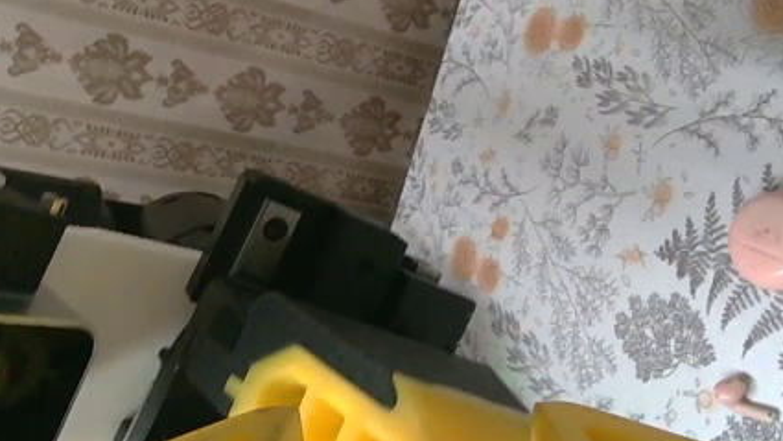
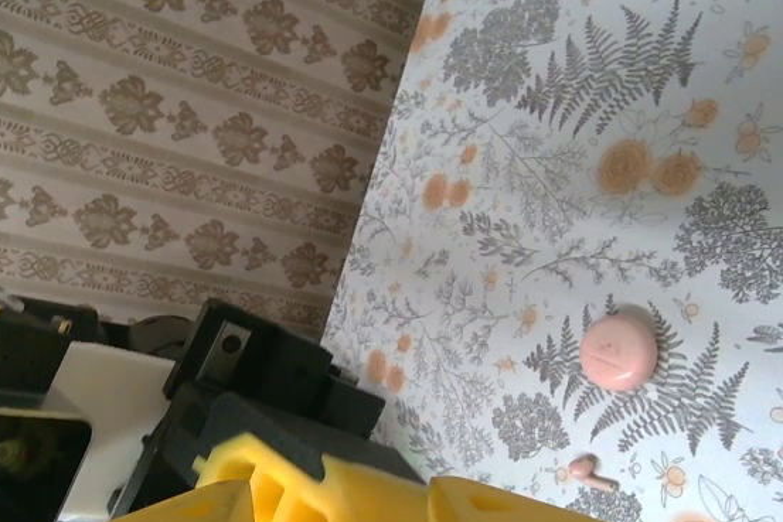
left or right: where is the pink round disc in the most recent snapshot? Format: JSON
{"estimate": "right"}
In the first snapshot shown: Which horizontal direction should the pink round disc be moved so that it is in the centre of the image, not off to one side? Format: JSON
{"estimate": "left"}
